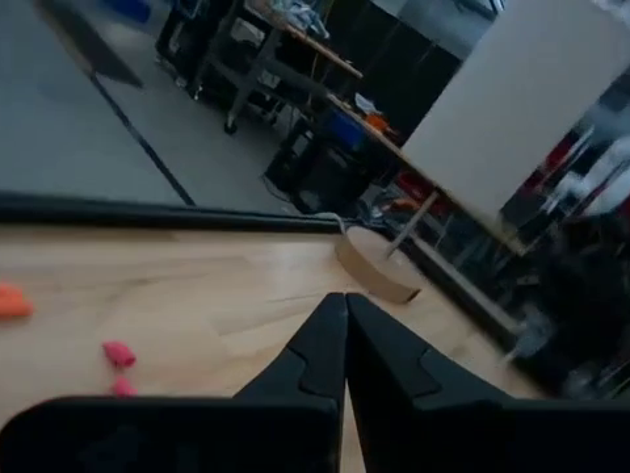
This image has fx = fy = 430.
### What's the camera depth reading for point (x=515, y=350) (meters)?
0.68

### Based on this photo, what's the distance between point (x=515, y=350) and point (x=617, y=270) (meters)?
0.23

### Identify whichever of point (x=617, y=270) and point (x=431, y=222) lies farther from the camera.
point (x=431, y=222)

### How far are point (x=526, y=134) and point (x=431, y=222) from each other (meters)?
2.94

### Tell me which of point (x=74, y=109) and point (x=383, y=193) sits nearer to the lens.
point (x=74, y=109)

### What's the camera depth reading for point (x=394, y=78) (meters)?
4.02

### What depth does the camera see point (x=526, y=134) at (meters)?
0.51

